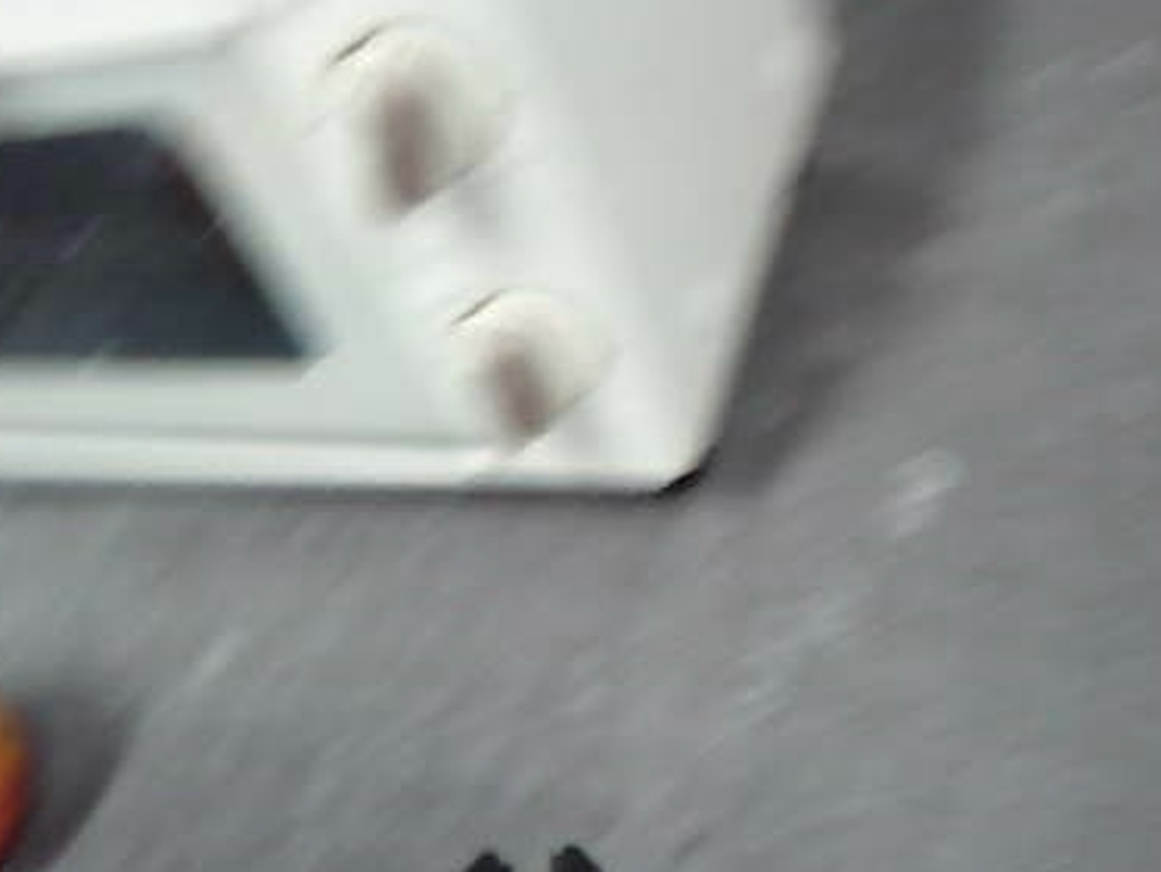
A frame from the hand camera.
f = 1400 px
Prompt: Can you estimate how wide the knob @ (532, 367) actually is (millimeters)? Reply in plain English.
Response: The true width of the knob @ (532, 367) is 29 mm.

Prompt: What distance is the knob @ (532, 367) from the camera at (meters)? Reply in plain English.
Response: The estimated depth of the knob @ (532, 367) from the camera is 0.348 m.

